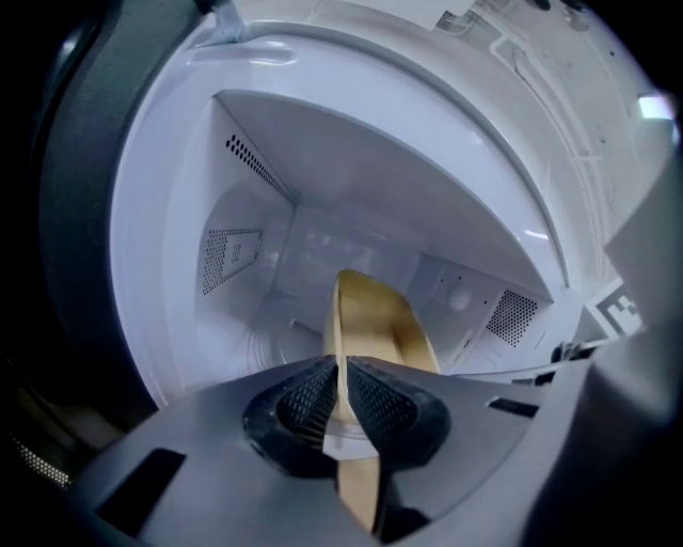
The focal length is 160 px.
I need the actual distance from the tan food container at <372, 322> to the surface at <438, 309>, not the on-screen one. Use inches. Round it.
~6 in.

I need the actual distance from the surface at <381, 402> to the surface at <313, 229>, not the on-screen one. Use inches. Round it.
~11 in.

I need the actual distance from the surface at <395, 399> to the surface at <251, 268>, not the on-screen one. Use inches. Round it.
~9 in.

I need the actual distance from the surface at <322, 292> to the surface at <469, 317>, not the on-screen one. Use inches. Round it.
~11 in.

depth from camera for the tan food container at <372, 322>
Use inches. Round it.
~8 in.

If I'm looking through this camera, how far away is the surface at <438, 309> (inches)? Round it.
~10 in.

distance from camera to the surface at <381, 402> (inches)? Round it.
~3 in.

